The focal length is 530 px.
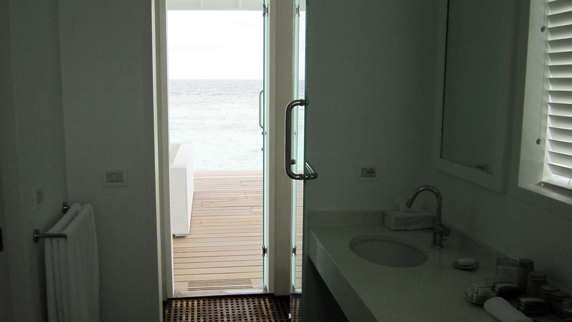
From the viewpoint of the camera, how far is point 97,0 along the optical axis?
2350mm

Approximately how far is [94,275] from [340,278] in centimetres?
116

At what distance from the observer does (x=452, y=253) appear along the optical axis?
6.91 feet

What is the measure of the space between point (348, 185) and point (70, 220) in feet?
4.08

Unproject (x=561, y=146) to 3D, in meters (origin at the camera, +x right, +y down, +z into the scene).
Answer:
(0.83, -0.04, 1.62)

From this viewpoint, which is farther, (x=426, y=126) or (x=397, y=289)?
(x=426, y=126)

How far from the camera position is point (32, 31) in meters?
1.99

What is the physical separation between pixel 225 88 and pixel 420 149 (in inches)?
694

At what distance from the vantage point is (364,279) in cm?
184

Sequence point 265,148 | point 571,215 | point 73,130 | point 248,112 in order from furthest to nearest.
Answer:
point 248,112 > point 265,148 > point 73,130 > point 571,215

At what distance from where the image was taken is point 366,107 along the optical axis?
8.04ft

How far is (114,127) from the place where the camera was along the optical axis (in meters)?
2.43

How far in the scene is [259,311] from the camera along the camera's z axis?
338 cm

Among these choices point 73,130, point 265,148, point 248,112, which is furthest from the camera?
point 248,112

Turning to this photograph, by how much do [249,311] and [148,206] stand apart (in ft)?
3.97

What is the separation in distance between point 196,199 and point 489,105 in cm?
503

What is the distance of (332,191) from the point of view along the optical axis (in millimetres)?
2482

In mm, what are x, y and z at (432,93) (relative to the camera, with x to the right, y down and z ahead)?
(674, -312, 2465)

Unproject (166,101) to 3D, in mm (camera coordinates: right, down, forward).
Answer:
(-734, -365, 3249)

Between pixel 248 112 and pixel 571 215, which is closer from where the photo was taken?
pixel 571 215

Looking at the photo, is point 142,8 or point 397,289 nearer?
point 397,289

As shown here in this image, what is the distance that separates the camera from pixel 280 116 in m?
3.37

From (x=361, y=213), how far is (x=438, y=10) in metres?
0.97
